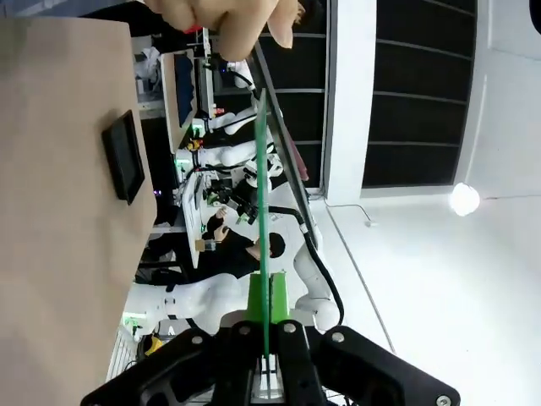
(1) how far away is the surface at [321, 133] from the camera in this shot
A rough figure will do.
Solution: 4.92 meters.
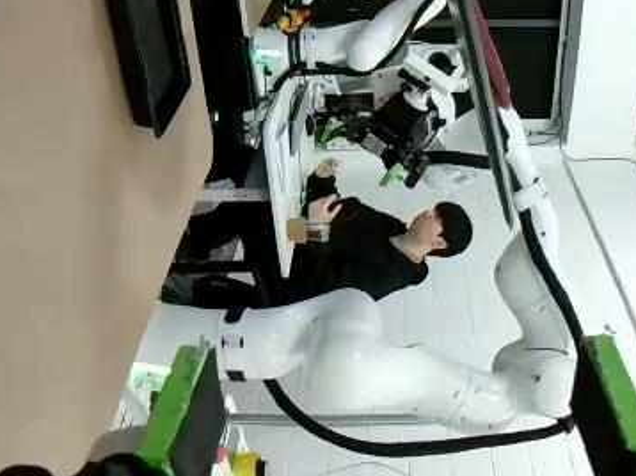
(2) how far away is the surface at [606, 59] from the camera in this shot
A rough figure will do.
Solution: 4.48 meters.
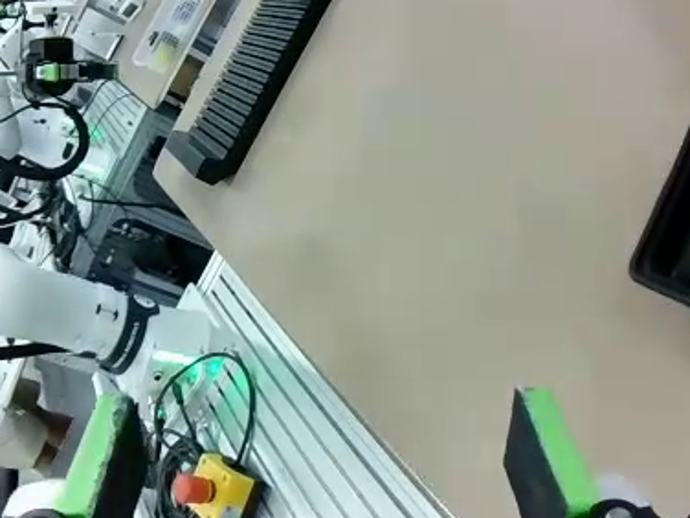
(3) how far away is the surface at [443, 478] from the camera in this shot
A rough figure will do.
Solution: 0.41 meters.
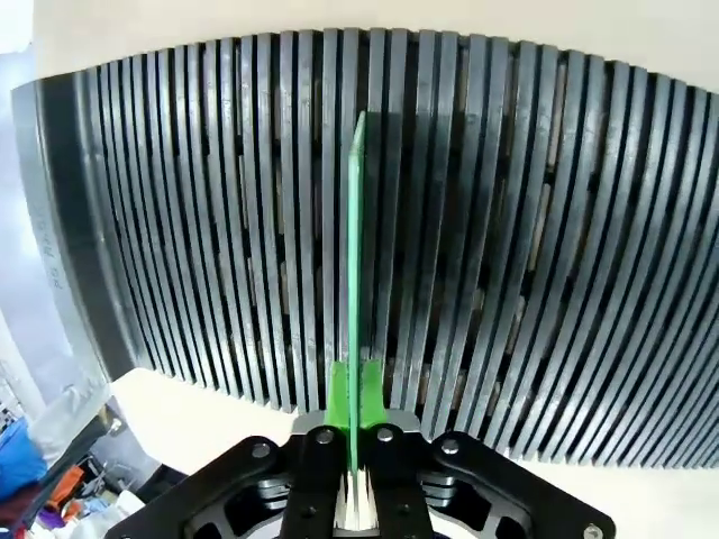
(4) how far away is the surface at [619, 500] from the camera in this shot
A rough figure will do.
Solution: 0.19 meters.
